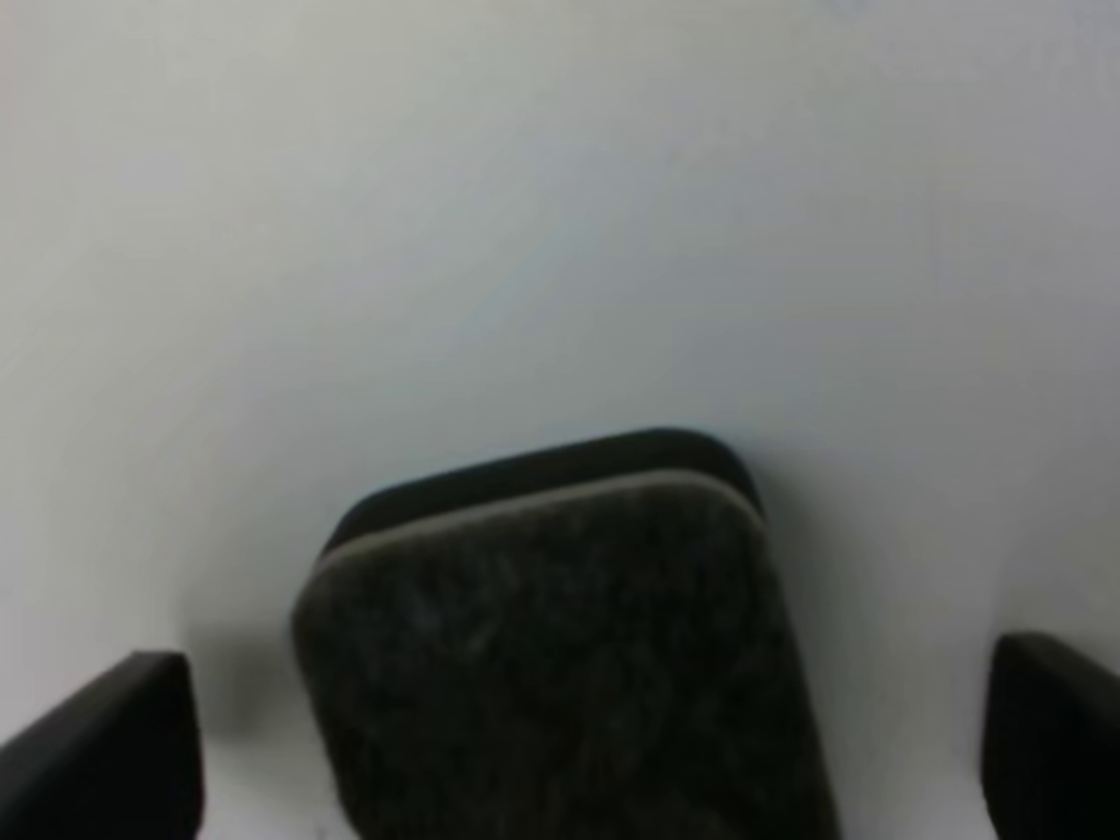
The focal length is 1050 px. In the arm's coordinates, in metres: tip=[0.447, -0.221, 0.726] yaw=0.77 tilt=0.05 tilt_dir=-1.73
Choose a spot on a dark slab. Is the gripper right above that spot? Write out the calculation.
Dark slab: at (560, 650)
Going straight down, the gripper lands at: (598, 699)
Offset right in the image ≈ -0.005 m
Offset up in the image ≈ 0.017 m
Image right, in the arm's axes = (cos(yaw), sin(yaw)) = (cos(0.77), sin(0.77)) = (0.718, 0.696)
Image up, in the arm's axes = (-sin(yaw), cos(yaw)) = (-0.696, 0.718)
Move = offset right × image right + offset up × image up = -0.005 × (0.718, 0.696) + 0.017 × (-0.696, 0.718) = (-0.015, 0.009) m
Goal = tip + move = (0.447, -0.221) + (-0.015, 0.009) = (0.432, -0.212) m
Distance to move = √((-0.015)² + 0.009²) = 0.017 m
Lined up (within 0.02 m)? 0.017 < 0.02, so yes
